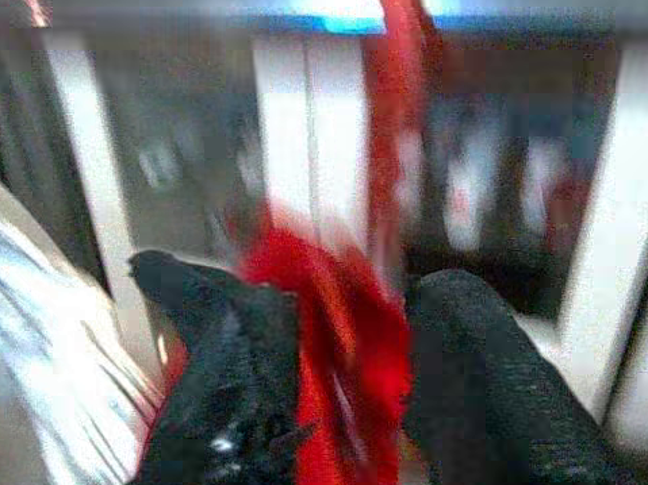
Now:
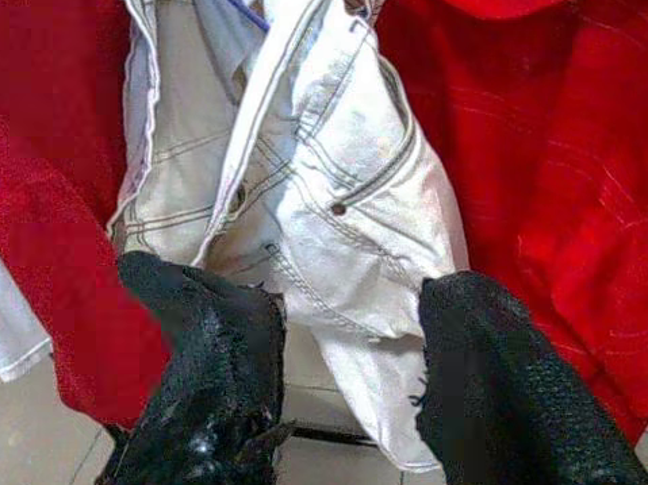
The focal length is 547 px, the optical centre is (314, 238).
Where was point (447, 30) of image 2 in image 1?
out of view
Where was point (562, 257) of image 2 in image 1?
out of view
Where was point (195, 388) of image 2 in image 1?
on the gripper
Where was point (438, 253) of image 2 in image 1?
out of view
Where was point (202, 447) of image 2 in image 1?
on the gripper
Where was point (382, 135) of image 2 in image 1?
out of view
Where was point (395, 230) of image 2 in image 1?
out of view
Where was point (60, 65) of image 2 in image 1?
out of view
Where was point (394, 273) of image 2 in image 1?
out of view
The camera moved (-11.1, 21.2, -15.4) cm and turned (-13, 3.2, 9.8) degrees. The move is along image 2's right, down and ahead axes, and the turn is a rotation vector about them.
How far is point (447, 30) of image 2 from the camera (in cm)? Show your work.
In image 1: out of view, so can't triangulate
Estimated depth ≈ 34.2 cm
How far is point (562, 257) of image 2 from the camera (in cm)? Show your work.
In image 1: out of view, so can't triangulate
Estimated depth ≈ 34.6 cm
